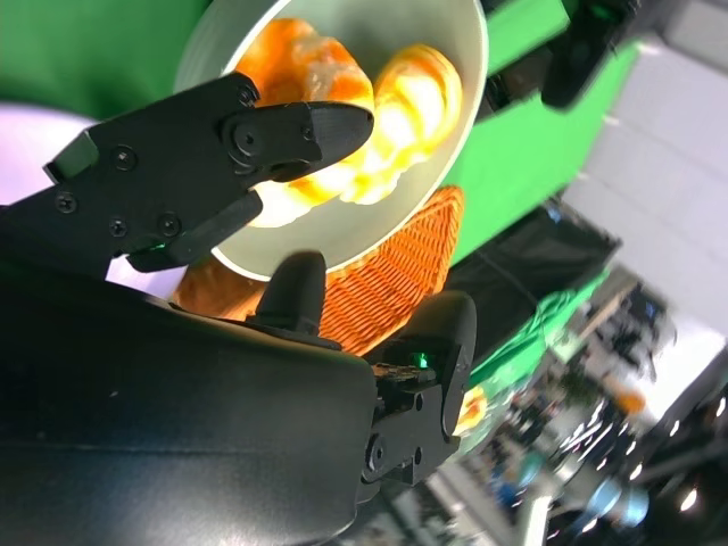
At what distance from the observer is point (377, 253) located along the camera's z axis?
531 mm

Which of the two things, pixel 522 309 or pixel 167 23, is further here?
pixel 522 309

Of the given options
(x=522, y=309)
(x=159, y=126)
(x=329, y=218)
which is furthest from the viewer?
(x=522, y=309)

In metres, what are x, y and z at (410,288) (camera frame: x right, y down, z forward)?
(0.047, 0.020, 0.530)

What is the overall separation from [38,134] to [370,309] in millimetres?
354

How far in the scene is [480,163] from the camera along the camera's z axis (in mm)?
633

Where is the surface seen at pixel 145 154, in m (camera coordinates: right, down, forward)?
(-0.035, -0.018, 0.068)

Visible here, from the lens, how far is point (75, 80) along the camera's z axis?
0.232m

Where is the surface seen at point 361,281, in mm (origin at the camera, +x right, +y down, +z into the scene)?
(-11, 11, 522)

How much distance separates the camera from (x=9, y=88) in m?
0.215

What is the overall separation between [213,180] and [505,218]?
802 millimetres

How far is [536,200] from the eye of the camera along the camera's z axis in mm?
872

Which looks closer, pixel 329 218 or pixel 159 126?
pixel 159 126

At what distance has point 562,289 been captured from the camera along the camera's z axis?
1111 millimetres

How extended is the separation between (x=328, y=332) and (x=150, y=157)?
42.4 cm

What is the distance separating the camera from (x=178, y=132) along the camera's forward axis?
0.236 feet

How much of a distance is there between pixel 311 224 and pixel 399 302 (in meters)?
0.228

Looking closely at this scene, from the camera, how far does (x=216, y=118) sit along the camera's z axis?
3.03 inches

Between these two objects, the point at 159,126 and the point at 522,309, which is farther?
the point at 522,309

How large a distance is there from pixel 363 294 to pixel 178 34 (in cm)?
32.8

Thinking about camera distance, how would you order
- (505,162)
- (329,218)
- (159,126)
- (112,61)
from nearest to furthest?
(159,126) → (112,61) → (329,218) → (505,162)

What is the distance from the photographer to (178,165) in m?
0.072
